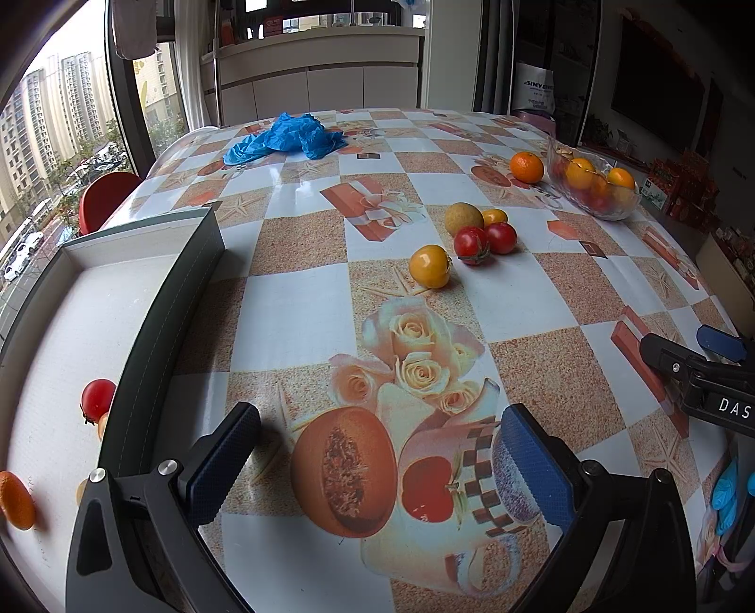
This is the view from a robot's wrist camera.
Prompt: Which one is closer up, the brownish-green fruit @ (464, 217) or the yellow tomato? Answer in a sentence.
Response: Of the brownish-green fruit @ (464, 217) and the yellow tomato, nearest the camera position is the yellow tomato.

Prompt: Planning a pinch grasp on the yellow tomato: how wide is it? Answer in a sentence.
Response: The yellow tomato is roughly 2.2 centimeters across.

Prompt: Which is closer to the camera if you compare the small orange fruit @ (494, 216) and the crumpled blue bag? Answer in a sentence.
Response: Checking the small orange fruit @ (494, 216) against the crumpled blue bag, the one with less depth is the small orange fruit.

